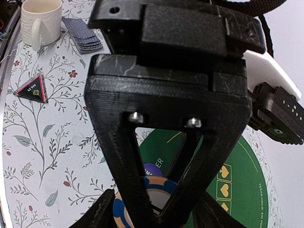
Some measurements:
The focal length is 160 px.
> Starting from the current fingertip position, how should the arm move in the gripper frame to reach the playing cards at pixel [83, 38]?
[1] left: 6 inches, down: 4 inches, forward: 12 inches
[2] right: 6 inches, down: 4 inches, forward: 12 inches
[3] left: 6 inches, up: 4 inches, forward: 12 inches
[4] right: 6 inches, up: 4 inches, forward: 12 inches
[3]
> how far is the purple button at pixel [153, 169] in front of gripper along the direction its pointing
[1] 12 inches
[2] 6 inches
[2]
